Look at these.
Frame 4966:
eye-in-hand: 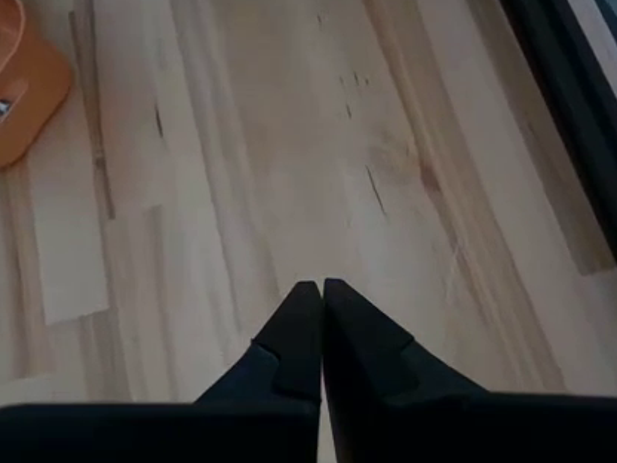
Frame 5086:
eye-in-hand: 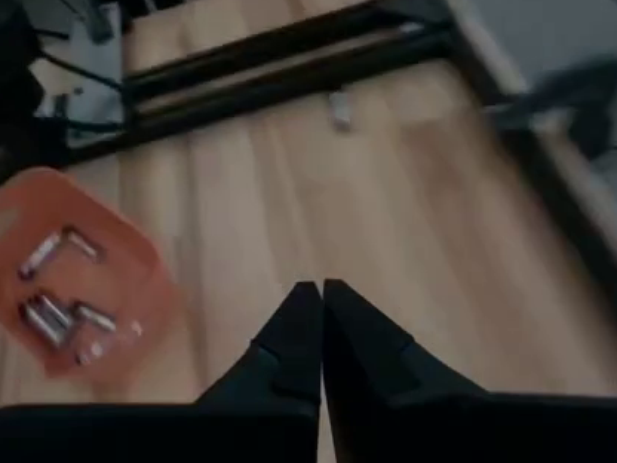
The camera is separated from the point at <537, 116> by 35.0 cm.
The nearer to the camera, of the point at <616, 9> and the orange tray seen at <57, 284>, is the orange tray seen at <57, 284>.
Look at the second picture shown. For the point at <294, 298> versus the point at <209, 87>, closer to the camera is the point at <294, 298>.
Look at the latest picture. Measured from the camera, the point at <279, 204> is 36.6 cm away.
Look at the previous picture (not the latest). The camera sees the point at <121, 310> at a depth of 26.2 cm.
